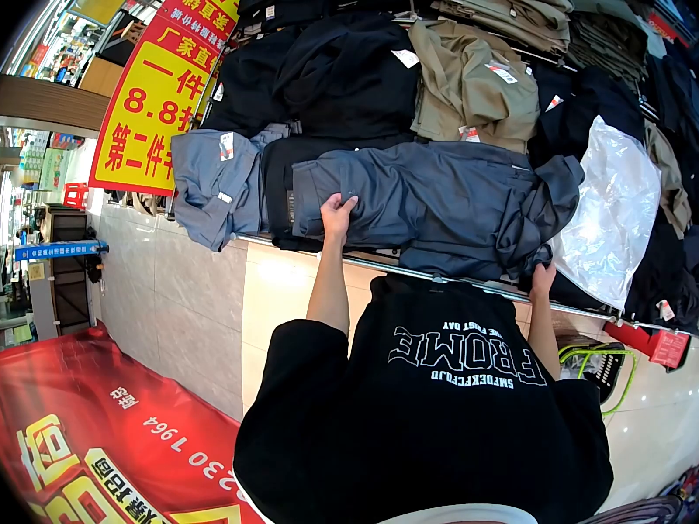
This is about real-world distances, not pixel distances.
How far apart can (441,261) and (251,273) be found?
1.34 metres

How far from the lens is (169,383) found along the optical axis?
193.3cm

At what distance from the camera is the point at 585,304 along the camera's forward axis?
50.9 centimetres

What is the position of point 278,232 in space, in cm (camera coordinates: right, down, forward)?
(-19.4, -8.2, 71.6)

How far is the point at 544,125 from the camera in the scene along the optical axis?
0.47 m

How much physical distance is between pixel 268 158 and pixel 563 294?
35.24 inches

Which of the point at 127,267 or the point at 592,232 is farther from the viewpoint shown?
the point at 127,267

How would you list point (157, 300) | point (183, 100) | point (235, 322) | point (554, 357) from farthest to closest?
point (157, 300) → point (235, 322) → point (183, 100) → point (554, 357)

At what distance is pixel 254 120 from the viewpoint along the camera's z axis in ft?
2.27

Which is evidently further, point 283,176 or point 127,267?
point 127,267

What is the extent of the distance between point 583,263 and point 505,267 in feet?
0.73

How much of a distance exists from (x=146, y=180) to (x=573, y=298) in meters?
1.33

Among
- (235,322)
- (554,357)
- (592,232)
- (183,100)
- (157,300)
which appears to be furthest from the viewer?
(157,300)

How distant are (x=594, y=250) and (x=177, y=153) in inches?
49.95

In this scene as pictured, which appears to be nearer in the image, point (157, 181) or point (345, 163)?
point (345, 163)

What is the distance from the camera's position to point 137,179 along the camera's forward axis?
64.4 centimetres

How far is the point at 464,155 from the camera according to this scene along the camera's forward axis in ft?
1.98

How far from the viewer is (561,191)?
44.8cm

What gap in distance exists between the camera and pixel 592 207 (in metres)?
0.44

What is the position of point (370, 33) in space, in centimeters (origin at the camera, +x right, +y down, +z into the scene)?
(3.8, -52.9, 45.2)

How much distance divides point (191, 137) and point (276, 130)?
0.31m

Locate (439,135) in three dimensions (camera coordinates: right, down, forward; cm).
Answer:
(23.0, -33.2, 61.8)

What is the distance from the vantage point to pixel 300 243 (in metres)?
0.70
